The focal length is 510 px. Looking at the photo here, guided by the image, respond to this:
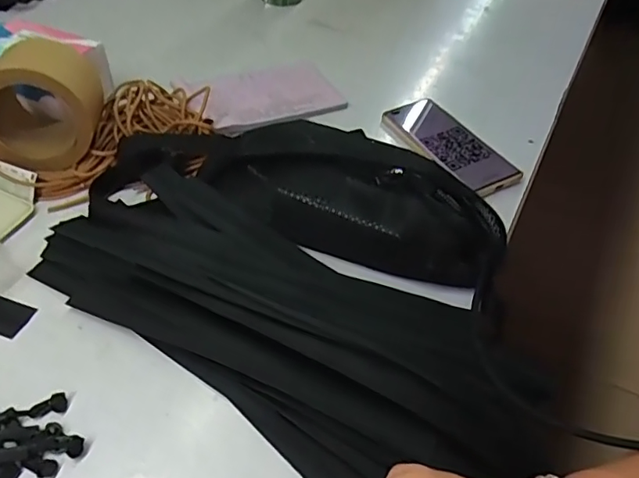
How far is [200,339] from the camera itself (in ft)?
1.257

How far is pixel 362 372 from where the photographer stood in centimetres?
37.6

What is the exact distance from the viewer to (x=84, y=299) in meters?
0.405

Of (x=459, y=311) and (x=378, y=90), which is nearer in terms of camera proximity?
(x=459, y=311)

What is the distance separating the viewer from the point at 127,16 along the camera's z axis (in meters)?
0.861

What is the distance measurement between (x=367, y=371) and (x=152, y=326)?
168mm

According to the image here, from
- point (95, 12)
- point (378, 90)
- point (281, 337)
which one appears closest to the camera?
point (281, 337)

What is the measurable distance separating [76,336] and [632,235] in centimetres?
184.0

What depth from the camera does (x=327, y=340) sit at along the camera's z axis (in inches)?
15.43

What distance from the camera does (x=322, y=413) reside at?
35.8 cm

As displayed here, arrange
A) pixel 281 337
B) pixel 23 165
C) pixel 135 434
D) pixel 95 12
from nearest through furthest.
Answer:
pixel 135 434
pixel 281 337
pixel 23 165
pixel 95 12

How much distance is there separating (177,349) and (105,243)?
12.5cm

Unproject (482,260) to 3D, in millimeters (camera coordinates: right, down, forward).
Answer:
(140, 19, 450)

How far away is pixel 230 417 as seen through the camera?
14.24 inches

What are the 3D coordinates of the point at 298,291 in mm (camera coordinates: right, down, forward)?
(-18, 45, 431)

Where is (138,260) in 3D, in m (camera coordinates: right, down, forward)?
(-0.153, 0.018, 0.423)

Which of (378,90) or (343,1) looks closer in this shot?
(343,1)

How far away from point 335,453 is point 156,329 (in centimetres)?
16.4

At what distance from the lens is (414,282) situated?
45.7 centimetres

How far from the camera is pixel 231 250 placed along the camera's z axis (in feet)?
1.482

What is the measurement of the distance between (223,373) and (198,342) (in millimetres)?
31

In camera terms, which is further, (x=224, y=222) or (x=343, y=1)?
(x=343, y=1)

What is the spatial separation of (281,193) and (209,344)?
0.148m
